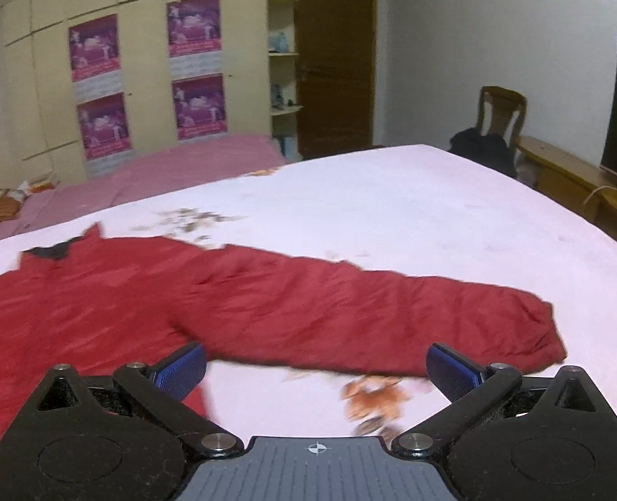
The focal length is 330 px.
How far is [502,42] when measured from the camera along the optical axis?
1598 millimetres

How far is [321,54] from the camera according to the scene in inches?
104.10

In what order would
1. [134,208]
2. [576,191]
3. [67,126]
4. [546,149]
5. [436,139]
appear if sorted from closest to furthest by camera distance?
[134,208]
[576,191]
[546,149]
[67,126]
[436,139]

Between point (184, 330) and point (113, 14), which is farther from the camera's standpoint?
point (113, 14)

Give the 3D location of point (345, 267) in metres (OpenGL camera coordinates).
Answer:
(0.042, -0.019, -0.376)

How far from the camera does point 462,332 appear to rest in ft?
0.930

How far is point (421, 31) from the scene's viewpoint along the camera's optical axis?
89.49 inches

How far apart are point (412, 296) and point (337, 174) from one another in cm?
37.7

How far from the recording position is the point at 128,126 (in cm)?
202.0

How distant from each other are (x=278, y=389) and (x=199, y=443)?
213 mm

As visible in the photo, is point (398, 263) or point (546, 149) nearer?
point (398, 263)

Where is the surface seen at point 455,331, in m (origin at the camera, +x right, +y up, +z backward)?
(0.137, -0.076, -0.285)

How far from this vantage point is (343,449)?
5.4 centimetres

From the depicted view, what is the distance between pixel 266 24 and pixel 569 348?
2.514 m

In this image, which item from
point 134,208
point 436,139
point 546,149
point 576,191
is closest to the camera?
point 134,208

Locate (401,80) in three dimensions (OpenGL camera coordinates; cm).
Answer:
(85.3, 160.1, -275.1)

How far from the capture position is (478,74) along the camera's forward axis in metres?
1.917

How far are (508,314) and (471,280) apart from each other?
70mm

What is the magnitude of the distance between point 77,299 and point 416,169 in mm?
642

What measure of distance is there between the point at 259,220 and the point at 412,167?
36.6 cm

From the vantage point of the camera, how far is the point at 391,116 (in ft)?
10.083

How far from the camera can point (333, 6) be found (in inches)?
95.26
